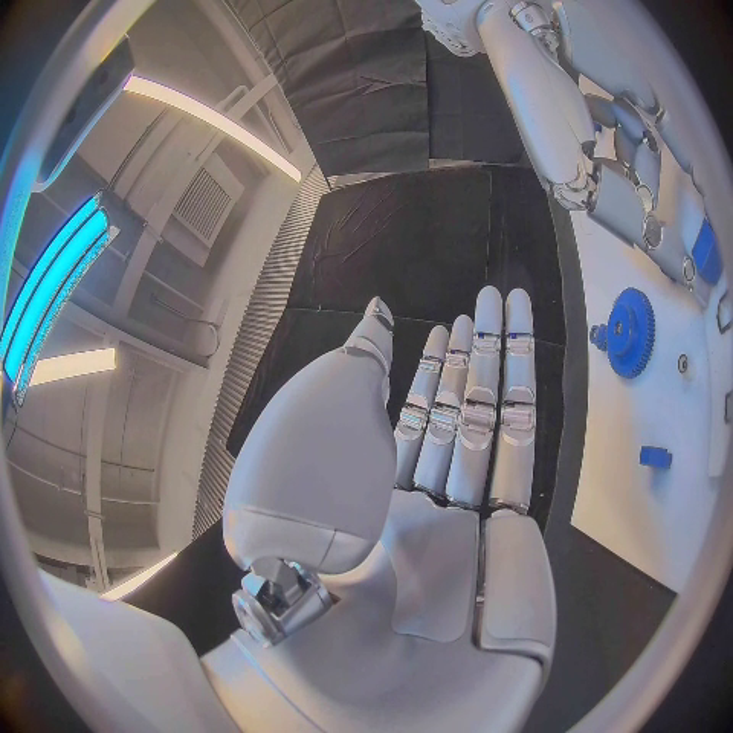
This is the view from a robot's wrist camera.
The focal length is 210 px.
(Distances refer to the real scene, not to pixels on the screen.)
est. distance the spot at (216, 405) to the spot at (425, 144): 191.8 cm.
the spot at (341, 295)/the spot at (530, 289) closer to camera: The spot at (530, 289).
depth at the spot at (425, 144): 88.5 cm.
